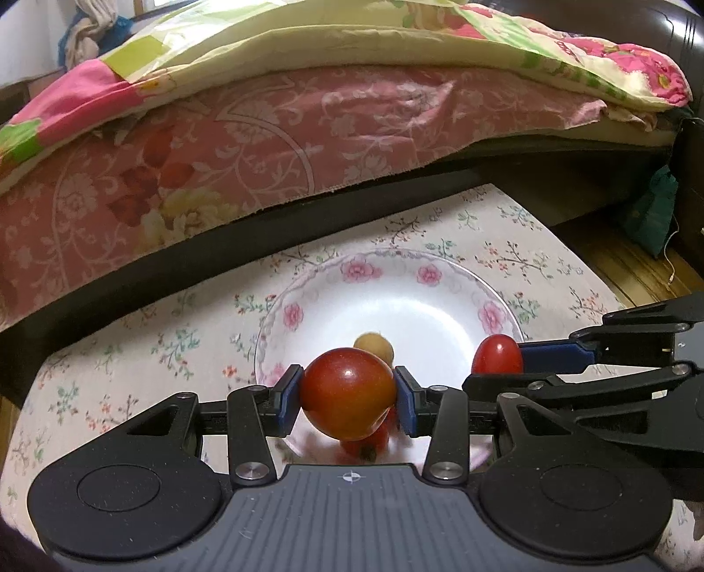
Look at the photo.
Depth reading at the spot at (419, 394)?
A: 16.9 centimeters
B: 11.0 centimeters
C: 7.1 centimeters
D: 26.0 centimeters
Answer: B
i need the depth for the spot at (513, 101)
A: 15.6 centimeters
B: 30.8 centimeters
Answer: B
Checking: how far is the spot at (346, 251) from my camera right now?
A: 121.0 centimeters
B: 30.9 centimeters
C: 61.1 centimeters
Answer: B
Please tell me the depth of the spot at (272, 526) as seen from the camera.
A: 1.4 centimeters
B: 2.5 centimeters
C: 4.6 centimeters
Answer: C
